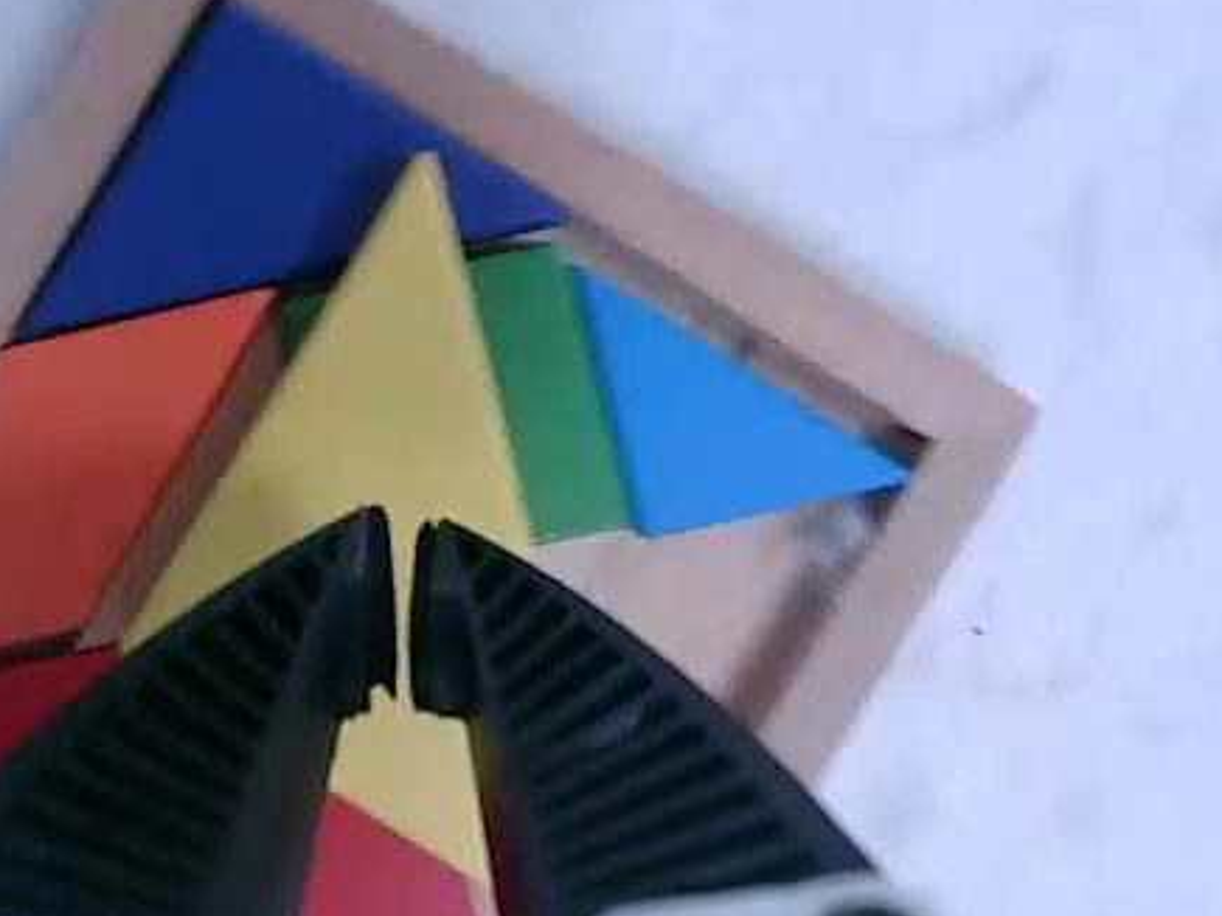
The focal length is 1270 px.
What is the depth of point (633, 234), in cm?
17.2
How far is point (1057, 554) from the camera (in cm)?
17.8
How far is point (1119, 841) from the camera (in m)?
0.17
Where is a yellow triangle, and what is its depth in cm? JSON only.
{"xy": [386, 408], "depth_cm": 16.4}
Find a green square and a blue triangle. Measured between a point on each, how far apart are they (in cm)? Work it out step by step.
Green square: pixel (523, 288), depth ≈ 16.6 cm
Blue triangle: pixel (714, 445), depth ≈ 16.7 cm
Gap across the image ≈ 3.2 cm
Depth gap = 16.7 - 16.6 = 0.1 cm
Total distance = √(gap across the image² + depth gap²) = √(3.2² + 0.1²) = 3.2 cm
